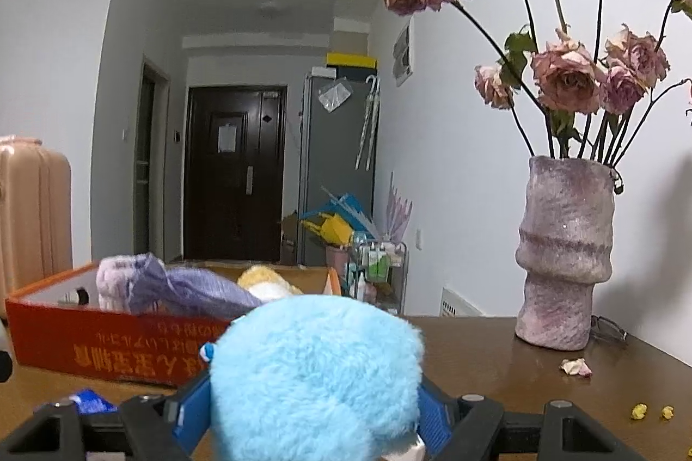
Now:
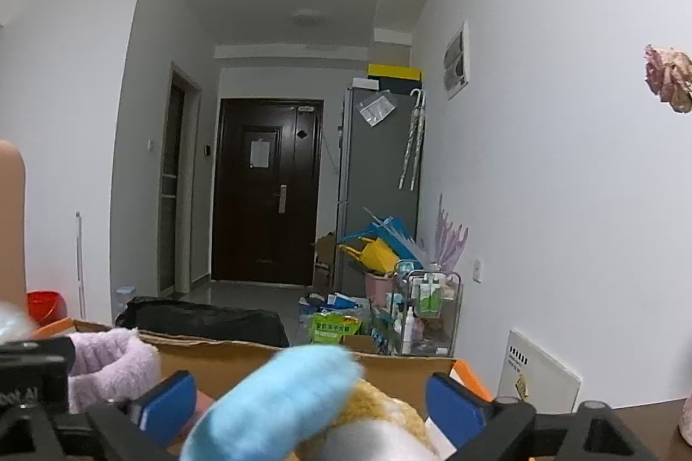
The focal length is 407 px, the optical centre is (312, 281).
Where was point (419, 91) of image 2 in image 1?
[374, 77]
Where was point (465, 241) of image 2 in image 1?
[410, 214]
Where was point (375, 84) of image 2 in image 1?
[333, 72]
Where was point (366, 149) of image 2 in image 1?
[324, 133]
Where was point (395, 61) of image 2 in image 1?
[353, 50]
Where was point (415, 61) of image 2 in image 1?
[372, 48]
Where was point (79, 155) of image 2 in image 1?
[59, 147]
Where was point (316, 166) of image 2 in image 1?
[280, 148]
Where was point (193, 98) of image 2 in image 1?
[162, 88]
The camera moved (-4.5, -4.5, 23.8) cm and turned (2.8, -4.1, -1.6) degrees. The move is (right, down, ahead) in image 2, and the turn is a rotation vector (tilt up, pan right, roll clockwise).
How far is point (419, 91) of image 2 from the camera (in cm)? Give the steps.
In image 1: (374, 77)
Lens distortion: too large to triangulate
Depth ≈ 253.8 cm
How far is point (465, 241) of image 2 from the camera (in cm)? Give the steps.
In image 1: (410, 214)
Lens distortion: too large to triangulate
Depth ≈ 170.4 cm
